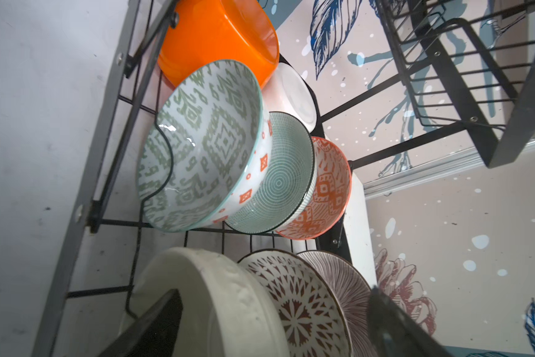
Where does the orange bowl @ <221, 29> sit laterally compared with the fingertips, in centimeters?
left 4.5 cm
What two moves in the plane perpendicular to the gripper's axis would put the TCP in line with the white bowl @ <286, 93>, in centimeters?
right 2.0 cm, then up 6.1 cm
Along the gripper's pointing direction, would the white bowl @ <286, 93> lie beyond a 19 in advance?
no
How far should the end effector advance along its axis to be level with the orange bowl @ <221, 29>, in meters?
0.163 m
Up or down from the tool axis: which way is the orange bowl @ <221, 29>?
up
